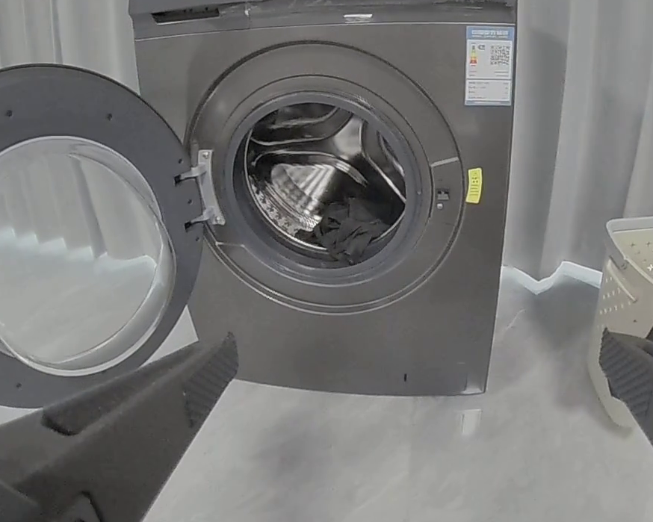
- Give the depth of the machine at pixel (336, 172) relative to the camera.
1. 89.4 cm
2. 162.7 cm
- 1.
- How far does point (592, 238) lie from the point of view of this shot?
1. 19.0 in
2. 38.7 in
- 2.
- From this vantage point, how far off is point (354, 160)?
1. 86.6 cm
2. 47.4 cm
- 1.
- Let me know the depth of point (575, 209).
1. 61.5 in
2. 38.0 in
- 2.
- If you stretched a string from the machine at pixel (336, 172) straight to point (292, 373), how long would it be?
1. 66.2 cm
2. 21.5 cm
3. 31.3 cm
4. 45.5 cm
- 4.
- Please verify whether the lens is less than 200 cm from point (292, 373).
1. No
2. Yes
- 2.
